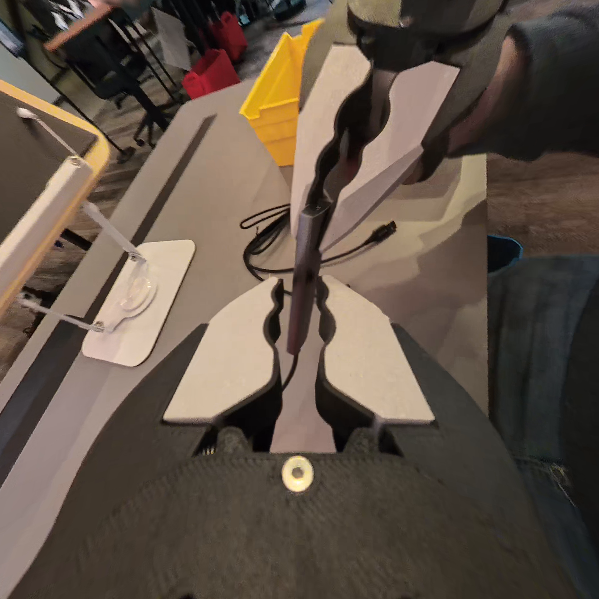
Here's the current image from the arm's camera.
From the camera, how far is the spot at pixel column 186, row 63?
2795 millimeters
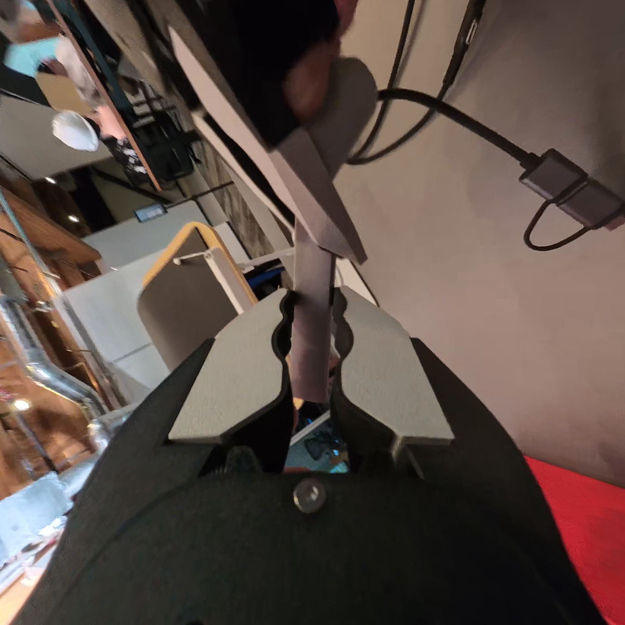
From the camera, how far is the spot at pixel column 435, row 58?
172 millimeters
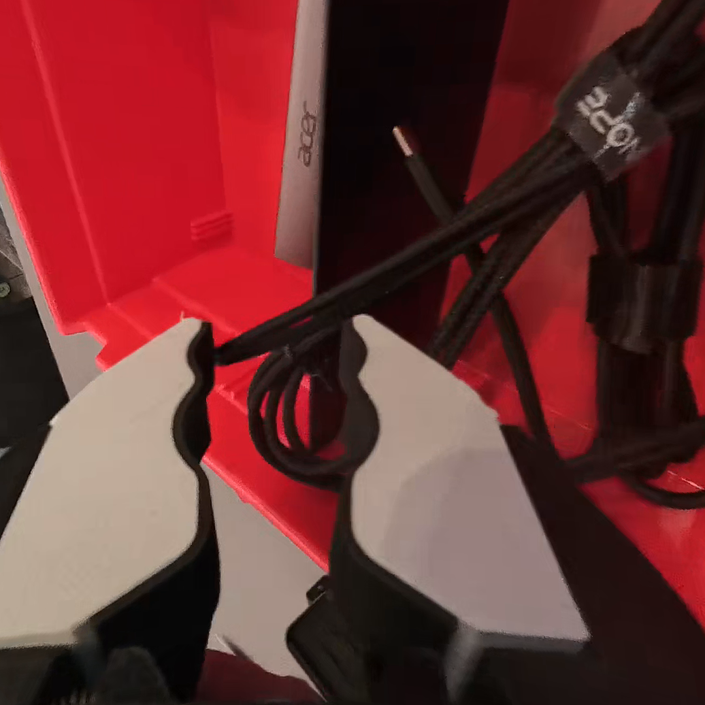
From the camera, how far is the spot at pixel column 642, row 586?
72 millimeters
